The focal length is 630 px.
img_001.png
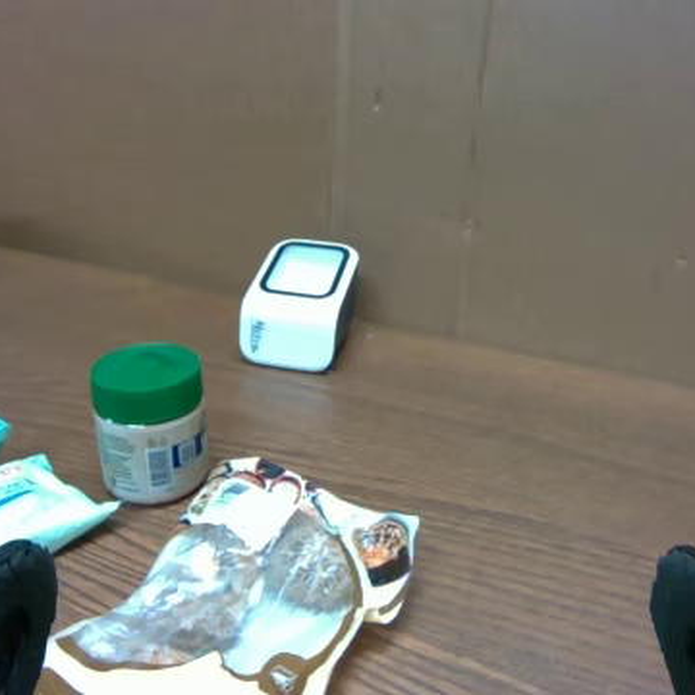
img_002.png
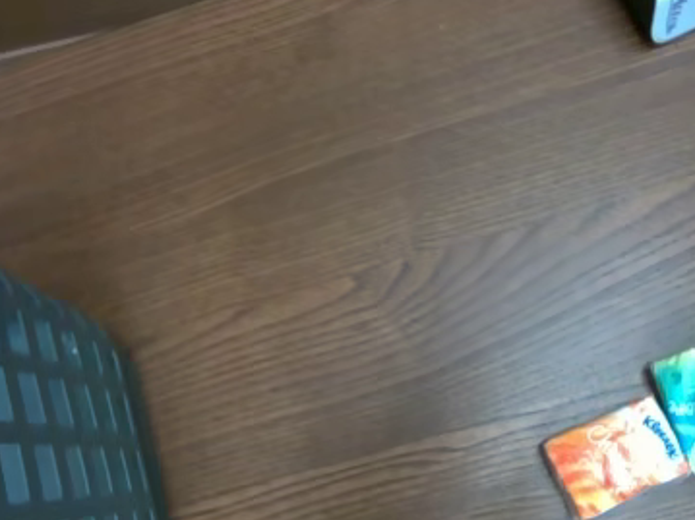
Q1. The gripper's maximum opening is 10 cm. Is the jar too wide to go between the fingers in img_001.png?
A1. no

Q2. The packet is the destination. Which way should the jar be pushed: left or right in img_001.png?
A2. left

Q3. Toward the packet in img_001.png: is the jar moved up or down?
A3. down

